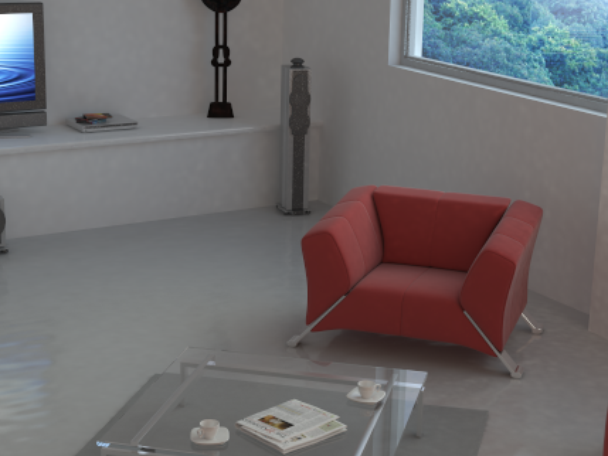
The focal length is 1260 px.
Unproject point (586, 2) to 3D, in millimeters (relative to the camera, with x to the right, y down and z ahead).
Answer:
(1665, -1334, 7357)

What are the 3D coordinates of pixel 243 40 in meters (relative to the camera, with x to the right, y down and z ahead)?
(-0.48, -1.49, 10.00)

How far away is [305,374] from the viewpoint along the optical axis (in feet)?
18.7

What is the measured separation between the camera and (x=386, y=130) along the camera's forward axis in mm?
9070

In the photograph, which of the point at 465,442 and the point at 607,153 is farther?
the point at 607,153

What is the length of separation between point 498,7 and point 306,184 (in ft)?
7.22

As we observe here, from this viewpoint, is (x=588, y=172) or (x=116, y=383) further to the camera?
(x=588, y=172)

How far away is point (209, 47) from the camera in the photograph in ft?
32.4

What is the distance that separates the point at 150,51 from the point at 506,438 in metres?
4.95

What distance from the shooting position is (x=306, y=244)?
262 inches

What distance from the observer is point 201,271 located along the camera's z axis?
8141 millimetres

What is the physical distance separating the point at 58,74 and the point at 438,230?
3.56 meters

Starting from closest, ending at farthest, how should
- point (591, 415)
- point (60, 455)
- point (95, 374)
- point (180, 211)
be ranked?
point (60, 455), point (591, 415), point (95, 374), point (180, 211)

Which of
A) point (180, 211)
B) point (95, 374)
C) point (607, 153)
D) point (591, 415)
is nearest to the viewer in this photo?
point (591, 415)

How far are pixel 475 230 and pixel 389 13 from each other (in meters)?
2.43

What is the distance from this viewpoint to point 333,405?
5.38 meters

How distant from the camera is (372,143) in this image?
9254 millimetres

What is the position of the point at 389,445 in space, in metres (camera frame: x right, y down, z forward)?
(0.34, 0.87, 5.01)

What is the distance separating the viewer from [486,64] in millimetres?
8210

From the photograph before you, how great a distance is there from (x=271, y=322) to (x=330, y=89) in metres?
2.93

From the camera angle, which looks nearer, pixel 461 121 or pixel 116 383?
pixel 116 383

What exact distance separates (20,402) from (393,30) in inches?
162

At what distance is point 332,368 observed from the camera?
5.78 metres
